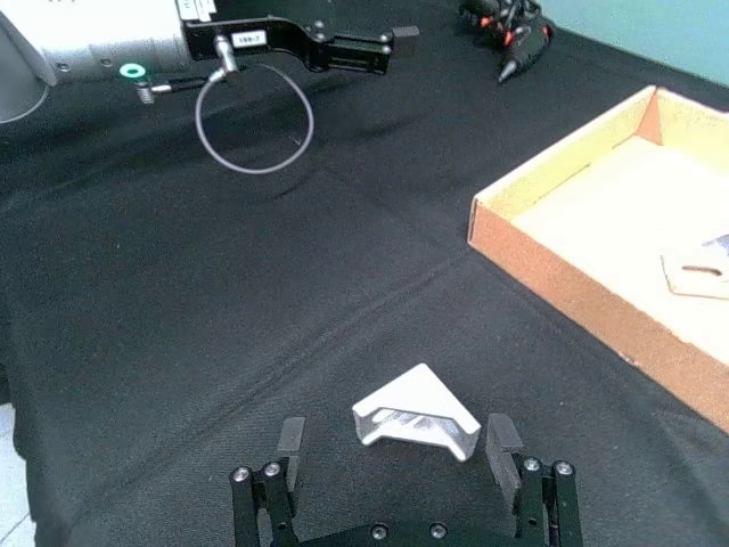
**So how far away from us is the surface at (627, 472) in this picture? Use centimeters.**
The camera is 20.5 cm from the surface at (627, 472).

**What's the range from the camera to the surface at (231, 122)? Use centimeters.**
Its depth is about 41.1 cm.

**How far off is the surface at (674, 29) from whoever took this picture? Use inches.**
It's roughly 20.0 in from the lens.

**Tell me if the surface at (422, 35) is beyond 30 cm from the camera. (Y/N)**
Y.

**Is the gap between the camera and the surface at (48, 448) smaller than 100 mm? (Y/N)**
N.

